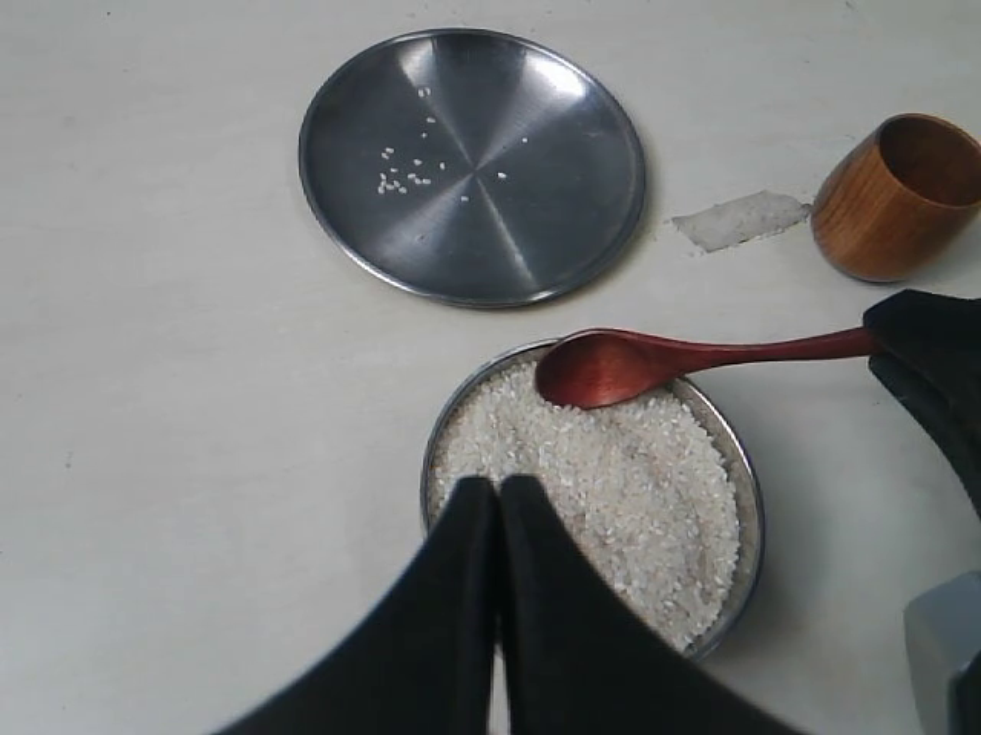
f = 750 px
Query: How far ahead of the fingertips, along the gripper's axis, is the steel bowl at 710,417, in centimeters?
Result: 19.2 centimeters
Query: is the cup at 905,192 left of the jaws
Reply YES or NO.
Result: NO
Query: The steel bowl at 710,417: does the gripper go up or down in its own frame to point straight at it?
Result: down
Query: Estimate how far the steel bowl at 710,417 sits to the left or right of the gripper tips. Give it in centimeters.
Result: right: 9.4 centimeters
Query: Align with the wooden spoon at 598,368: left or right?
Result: right
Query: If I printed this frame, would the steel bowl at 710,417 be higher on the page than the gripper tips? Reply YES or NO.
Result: YES
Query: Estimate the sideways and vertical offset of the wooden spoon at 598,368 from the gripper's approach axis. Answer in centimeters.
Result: right: 4.7 centimeters; down: 5.8 centimeters
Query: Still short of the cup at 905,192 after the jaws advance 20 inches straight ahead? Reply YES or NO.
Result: NO
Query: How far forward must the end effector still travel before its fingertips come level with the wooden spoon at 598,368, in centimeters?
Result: 20.3 centimeters
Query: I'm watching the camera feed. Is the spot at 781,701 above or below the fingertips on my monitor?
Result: below
